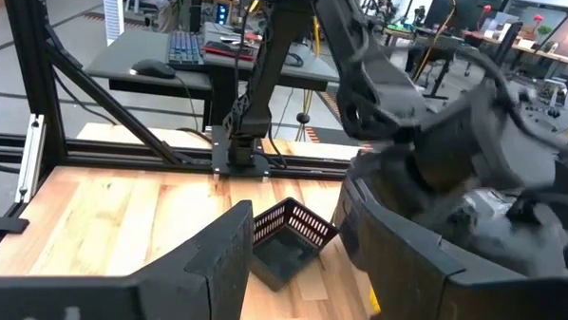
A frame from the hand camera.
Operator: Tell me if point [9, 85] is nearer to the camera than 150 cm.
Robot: no
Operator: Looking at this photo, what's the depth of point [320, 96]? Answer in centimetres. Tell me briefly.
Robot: Relative to the camera, point [320, 96] sits at a depth of 365 cm.
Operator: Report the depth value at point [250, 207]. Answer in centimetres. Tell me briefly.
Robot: The z-distance from the camera to point [250, 207] is 10 cm.
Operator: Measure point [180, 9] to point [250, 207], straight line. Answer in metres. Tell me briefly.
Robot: A string stretched from point [180, 9] to point [250, 207] would measure 4.04 m.
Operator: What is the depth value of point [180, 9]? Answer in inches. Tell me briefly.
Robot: In this image, the depth of point [180, 9] is roughly 139 in.
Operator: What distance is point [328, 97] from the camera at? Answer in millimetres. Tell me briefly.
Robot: From the lens, point [328, 97] is about 3669 mm away.
